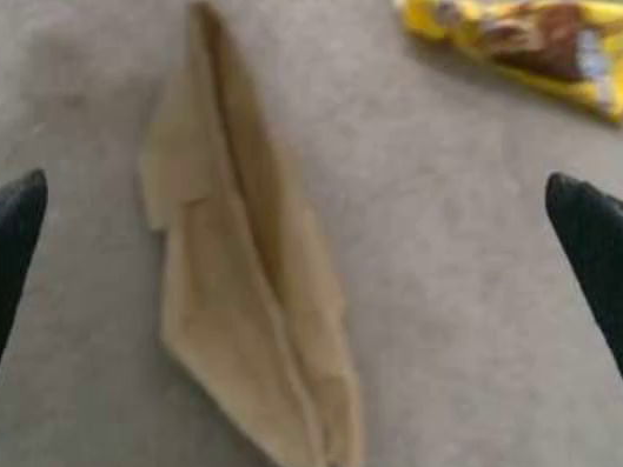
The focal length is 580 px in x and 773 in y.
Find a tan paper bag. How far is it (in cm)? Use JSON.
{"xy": [251, 265], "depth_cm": 29.0}
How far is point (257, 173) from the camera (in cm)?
32.0
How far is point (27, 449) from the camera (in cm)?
24.0
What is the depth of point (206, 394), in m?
0.271
